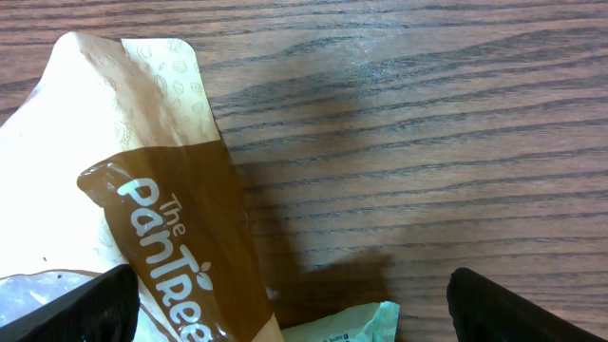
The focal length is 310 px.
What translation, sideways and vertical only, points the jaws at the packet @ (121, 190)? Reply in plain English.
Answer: For a straight-on approach to the packet @ (121, 190), shift the end effector 52 millimeters left and 29 millimeters up.
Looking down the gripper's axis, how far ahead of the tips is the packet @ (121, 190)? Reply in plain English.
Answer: Depth-wise, along the approach, the packet @ (121, 190) lies in front of the fingers by 6 millimeters.
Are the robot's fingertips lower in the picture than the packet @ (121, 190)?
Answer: Yes.
